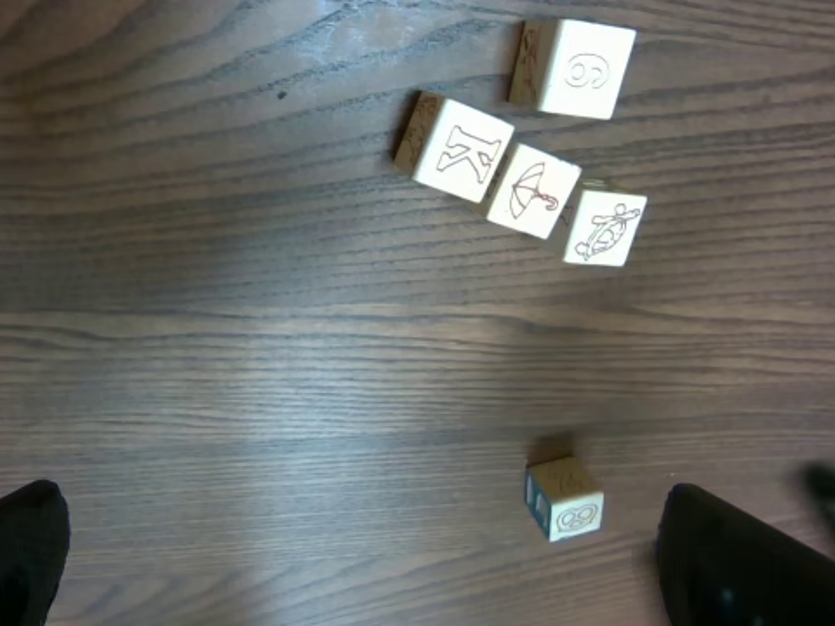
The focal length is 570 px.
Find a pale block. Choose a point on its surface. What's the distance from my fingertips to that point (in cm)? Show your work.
Where the fingertips would meet: at (350, 514), depth ≈ 9.5 cm
Pale block: at (451, 150), depth ≈ 20.0 cm
Ahead = object depth - fingertip depth = 20.0 - 9.5 = 10.5 cm
Right of the fingertips ≈ 3.5 cm
Down from the fingertips ≈ -9.2 cm
Straight-line distance = √(ahead² + right² + down²) = √(10.5² + 3.5² + (-9.2)²) = 14.4 cm
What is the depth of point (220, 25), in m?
0.195
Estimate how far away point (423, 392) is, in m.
0.282
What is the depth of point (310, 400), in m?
0.271
